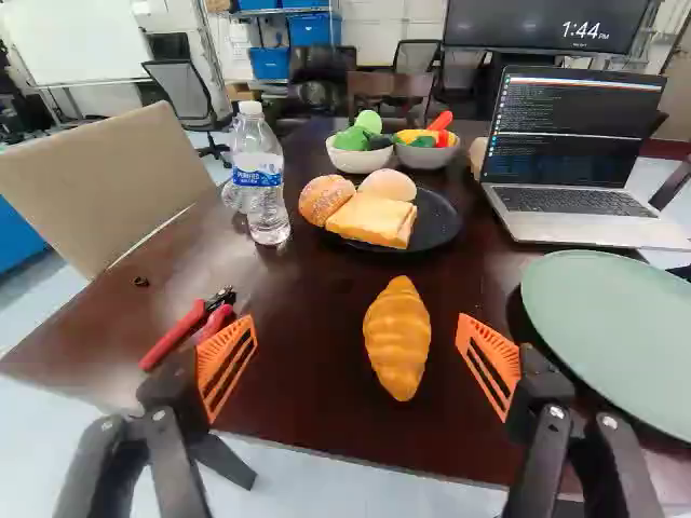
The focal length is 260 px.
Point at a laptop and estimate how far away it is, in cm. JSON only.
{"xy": [569, 132], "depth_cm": 48.9}
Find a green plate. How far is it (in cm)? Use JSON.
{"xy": [610, 313], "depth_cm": 28.8}
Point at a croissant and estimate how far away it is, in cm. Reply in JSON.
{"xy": [396, 329], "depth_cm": 23.5}
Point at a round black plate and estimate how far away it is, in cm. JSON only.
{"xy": [437, 223], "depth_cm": 43.9}
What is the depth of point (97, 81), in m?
3.16
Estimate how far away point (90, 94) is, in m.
3.67
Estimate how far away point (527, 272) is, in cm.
32.7
